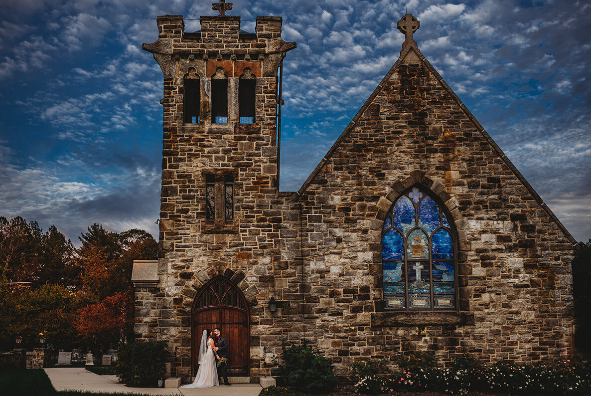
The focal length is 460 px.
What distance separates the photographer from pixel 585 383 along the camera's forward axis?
39.6 ft

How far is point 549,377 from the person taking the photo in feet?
40.7

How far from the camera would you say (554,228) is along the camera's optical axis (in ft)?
45.3

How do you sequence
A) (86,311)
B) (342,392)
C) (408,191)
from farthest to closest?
1. (86,311)
2. (408,191)
3. (342,392)

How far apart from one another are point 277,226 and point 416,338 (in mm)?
5169

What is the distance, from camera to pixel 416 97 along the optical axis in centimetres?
1431

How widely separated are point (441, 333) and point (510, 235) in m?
3.63

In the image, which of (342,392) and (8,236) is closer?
(342,392)

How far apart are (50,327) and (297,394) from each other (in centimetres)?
2629

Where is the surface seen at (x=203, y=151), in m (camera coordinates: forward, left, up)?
(14.02, 2.82, 1.42)

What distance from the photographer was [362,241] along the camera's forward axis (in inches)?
535

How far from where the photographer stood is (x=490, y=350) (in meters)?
13.3

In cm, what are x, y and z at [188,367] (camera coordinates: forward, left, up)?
(1299, 304, -483)

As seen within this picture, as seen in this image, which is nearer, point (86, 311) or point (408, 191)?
point (408, 191)

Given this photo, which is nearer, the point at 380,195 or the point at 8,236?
the point at 380,195

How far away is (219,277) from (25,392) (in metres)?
5.56

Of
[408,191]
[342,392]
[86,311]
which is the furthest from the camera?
[86,311]

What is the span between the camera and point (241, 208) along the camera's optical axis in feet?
45.1

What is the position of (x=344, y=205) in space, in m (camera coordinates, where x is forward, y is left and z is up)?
(13.75, -1.48, -0.22)

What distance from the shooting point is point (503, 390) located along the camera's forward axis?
12395 millimetres

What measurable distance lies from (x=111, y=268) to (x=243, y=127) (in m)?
29.0

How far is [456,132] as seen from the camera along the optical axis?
1423 centimetres

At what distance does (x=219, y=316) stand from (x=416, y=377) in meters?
5.81
